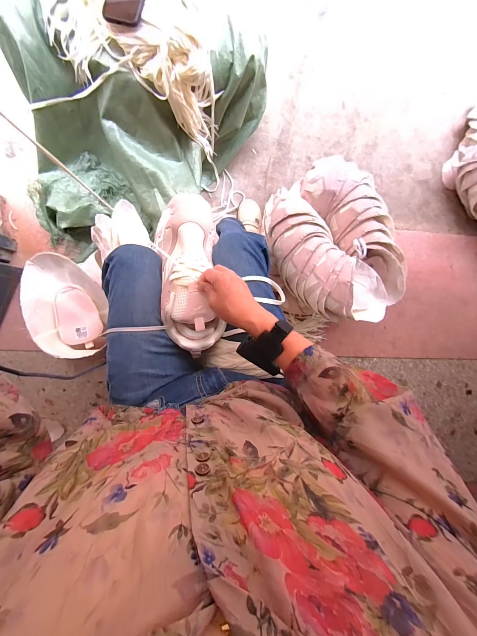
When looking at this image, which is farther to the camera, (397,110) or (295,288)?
(397,110)

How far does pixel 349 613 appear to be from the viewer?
0.424ft

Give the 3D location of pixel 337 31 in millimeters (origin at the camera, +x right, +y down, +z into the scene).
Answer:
(399, -1153, 1011)

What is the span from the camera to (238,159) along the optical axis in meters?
0.92

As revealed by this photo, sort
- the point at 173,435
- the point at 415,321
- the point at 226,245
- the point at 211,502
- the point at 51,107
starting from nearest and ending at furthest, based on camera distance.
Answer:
the point at 211,502 < the point at 173,435 < the point at 226,245 < the point at 51,107 < the point at 415,321

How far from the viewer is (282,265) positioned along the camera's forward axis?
2.338 ft

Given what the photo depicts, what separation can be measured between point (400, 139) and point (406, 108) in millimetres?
142

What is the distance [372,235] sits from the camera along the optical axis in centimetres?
69.1

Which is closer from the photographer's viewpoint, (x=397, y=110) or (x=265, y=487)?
(x=265, y=487)

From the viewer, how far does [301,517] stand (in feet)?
0.55

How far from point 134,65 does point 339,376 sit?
0.80 m

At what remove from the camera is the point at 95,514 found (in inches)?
6.52

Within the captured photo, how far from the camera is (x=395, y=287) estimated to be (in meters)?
0.80

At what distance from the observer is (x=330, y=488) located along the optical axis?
0.602 ft

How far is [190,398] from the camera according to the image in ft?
1.15

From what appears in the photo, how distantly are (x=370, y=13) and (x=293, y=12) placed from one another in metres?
0.39

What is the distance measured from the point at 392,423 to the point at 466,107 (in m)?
1.52

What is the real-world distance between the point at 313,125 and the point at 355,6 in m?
0.58

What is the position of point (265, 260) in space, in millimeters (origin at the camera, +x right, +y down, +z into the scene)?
(57, -121, 531)

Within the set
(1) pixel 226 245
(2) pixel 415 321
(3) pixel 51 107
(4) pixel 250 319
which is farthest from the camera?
(2) pixel 415 321

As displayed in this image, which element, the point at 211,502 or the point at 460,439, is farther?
the point at 460,439

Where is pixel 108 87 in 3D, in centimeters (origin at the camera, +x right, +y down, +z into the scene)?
(-32.0, -56.6, 61.8)

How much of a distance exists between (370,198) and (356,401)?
0.63 metres
